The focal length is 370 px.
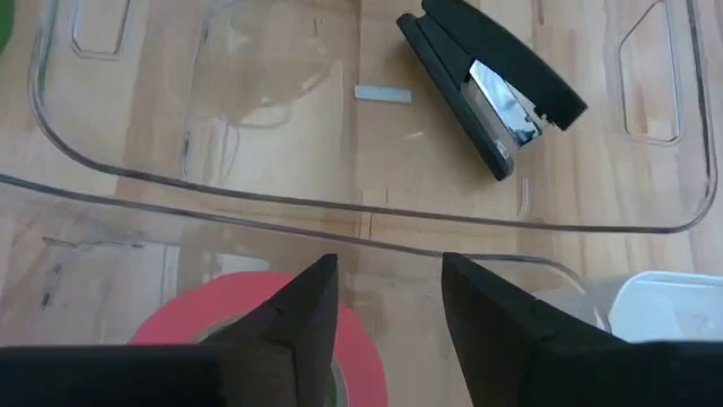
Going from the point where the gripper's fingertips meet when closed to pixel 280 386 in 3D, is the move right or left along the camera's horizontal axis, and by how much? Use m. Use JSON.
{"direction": "left", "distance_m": 0.022}

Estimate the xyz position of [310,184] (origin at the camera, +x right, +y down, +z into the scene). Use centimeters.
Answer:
(-3.0, -1.3, 22.9)

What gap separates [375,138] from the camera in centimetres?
24.2

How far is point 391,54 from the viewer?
25.7cm

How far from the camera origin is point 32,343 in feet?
0.61

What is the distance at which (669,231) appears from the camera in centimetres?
27.3

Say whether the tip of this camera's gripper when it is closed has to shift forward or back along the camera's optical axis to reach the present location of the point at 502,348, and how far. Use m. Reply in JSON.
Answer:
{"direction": "back", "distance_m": 0.038}

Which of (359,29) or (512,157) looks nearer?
(512,157)

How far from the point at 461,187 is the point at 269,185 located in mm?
126

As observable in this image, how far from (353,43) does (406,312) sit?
7.20 inches

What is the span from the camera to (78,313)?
0.19m

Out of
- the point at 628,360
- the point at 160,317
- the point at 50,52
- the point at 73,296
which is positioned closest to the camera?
the point at 628,360

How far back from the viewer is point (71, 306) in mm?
193

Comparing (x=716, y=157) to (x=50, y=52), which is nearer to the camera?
(x=50, y=52)

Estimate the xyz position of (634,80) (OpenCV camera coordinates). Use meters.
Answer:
(0.223, -0.101, 0.294)

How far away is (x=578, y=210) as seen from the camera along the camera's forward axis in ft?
0.86

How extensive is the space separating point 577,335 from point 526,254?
20.2 cm

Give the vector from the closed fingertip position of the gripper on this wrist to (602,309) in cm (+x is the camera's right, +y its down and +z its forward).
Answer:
(9.8, 2.7, 5.2)

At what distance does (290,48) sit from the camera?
0.24m

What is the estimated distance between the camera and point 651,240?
26.8 centimetres

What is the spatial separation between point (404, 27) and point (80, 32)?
199 millimetres

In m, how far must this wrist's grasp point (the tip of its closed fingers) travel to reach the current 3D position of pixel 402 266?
0.12

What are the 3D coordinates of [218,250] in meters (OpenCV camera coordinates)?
(-0.081, 0.026, 0.212)

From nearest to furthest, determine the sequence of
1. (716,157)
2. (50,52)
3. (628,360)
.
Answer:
(628,360) → (50,52) → (716,157)

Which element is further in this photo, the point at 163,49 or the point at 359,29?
the point at 359,29

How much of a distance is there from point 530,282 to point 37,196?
30.0cm

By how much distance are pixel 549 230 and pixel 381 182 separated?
4.86 inches
